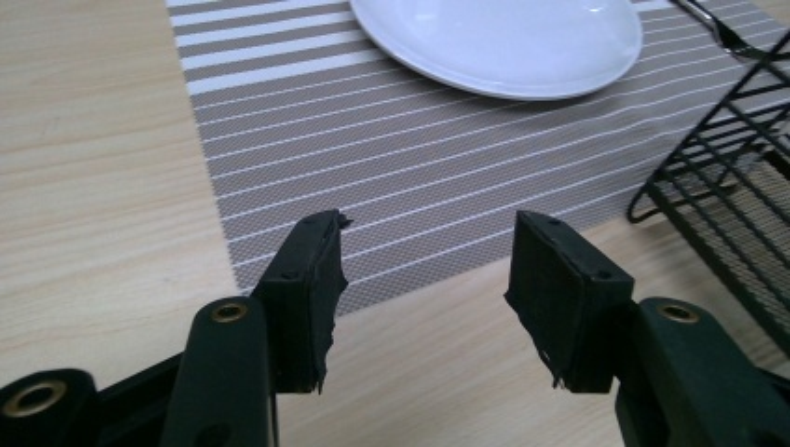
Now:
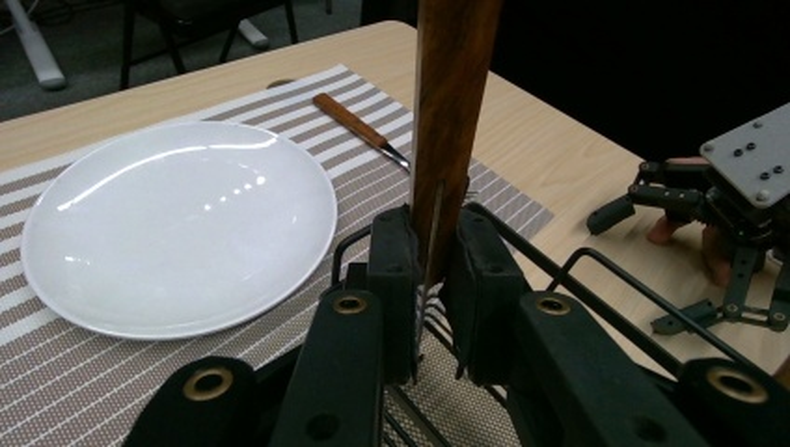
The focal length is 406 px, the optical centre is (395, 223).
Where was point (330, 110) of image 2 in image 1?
out of view
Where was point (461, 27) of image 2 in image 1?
moved
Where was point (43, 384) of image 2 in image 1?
[364, 105]
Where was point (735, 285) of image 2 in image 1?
out of view
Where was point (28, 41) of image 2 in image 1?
out of view
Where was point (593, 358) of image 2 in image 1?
on the gripper
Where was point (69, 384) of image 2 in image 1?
[384, 111]
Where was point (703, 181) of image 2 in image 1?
out of view
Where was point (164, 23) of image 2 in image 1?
out of view
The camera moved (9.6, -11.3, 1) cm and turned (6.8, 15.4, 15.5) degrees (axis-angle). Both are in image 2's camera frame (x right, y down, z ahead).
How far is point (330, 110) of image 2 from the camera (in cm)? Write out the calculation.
Match in image 1: out of view, so can't triangulate
Depth ≈ 40.6 cm
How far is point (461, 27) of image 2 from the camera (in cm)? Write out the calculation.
Match in image 1: it moved, so can't triangulate
Depth ≈ 6.2 cm
